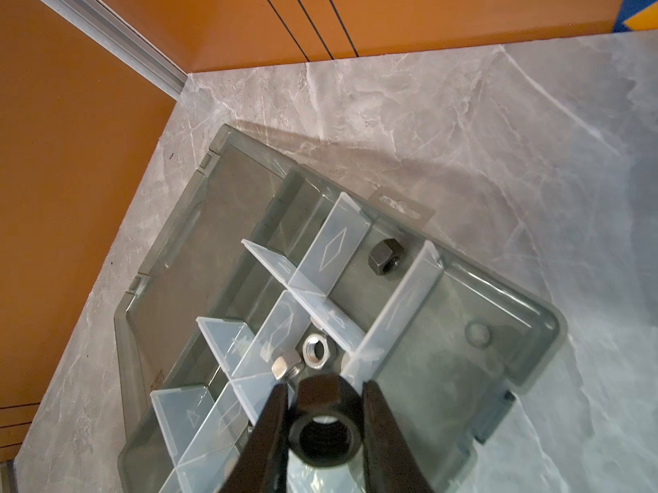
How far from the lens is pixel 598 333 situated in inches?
5.87

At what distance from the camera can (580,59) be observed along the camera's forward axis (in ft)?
0.60

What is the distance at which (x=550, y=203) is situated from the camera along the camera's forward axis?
17.4cm

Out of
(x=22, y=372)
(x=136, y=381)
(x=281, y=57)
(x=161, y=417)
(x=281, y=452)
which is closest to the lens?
(x=281, y=452)

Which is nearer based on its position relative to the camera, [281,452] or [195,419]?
[281,452]

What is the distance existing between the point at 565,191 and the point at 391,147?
0.12 metres

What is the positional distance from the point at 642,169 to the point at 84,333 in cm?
67.4

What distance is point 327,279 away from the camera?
220mm

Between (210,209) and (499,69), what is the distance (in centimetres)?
33.0

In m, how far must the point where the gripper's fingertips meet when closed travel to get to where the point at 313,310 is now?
0.08

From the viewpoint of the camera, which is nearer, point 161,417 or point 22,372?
point 161,417

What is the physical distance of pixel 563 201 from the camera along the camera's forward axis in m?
0.17

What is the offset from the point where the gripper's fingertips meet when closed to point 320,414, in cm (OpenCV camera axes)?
(0.0, -0.4, -1.8)

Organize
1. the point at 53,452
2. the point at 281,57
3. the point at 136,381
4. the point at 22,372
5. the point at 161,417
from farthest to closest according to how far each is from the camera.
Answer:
the point at 22,372, the point at 53,452, the point at 281,57, the point at 136,381, the point at 161,417

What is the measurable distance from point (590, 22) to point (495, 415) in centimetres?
23.8

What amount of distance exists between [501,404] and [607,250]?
4.10 inches

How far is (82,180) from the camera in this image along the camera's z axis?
0.46m

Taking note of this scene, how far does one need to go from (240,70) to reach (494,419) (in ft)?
1.57

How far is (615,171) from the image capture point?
162mm

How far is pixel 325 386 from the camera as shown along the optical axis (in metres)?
0.09

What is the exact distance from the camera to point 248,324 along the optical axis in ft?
0.89

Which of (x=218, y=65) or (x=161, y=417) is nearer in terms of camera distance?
(x=161, y=417)

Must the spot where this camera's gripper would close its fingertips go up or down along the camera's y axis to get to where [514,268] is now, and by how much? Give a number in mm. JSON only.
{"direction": "up", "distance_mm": 35}

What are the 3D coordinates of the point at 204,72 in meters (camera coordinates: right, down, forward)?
(-0.218, -0.285, 0.473)

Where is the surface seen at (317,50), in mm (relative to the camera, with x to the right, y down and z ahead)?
(-14, -211, 312)

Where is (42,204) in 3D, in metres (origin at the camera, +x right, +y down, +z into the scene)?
(-0.459, -0.064, 0.436)

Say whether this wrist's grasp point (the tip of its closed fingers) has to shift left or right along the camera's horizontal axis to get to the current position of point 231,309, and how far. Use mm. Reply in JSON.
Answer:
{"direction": "left", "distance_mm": 88}
